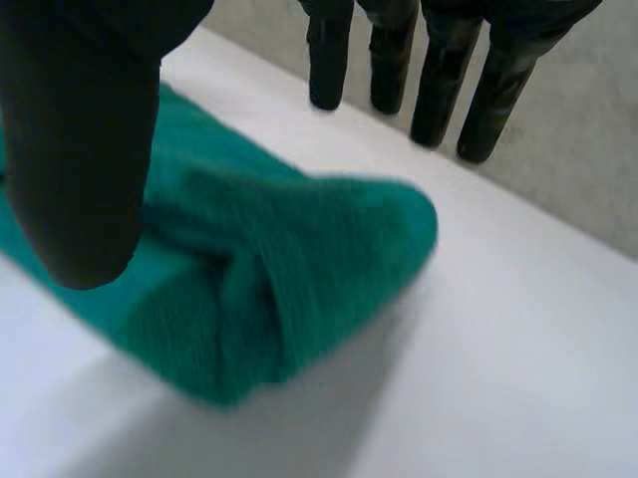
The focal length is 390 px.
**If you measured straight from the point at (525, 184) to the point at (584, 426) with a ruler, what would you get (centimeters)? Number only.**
35.8

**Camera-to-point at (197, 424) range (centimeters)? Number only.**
24.3

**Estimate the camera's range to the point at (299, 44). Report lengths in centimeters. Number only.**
67.6

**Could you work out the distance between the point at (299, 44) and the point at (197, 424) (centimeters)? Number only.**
62.5

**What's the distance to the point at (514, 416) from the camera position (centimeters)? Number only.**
29.8

